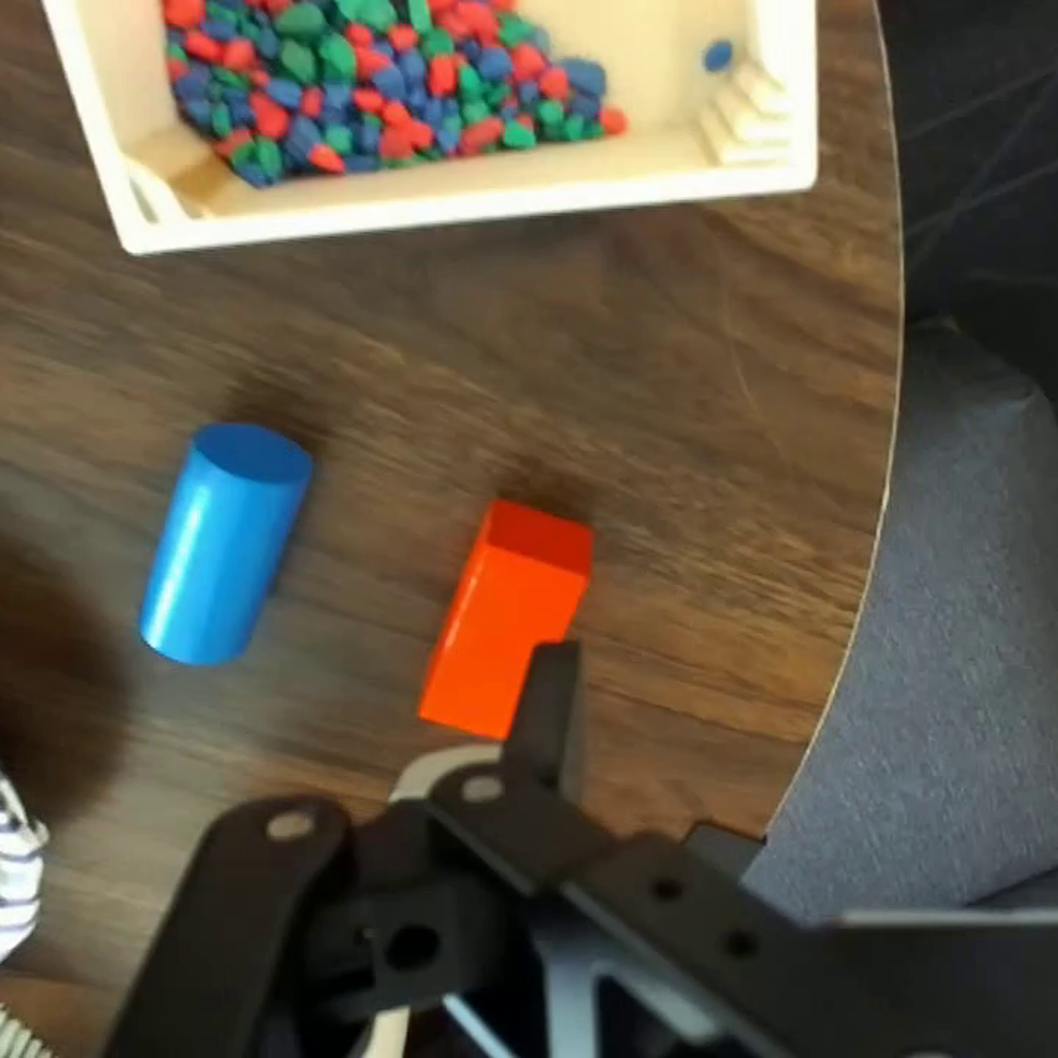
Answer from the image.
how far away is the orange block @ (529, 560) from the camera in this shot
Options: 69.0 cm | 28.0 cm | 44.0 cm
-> 28.0 cm
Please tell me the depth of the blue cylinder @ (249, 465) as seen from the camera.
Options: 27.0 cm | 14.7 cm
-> 27.0 cm
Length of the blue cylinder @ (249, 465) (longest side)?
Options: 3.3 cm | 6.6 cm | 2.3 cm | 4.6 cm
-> 6.6 cm
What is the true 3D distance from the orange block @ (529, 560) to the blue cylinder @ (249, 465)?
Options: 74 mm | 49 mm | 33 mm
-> 74 mm
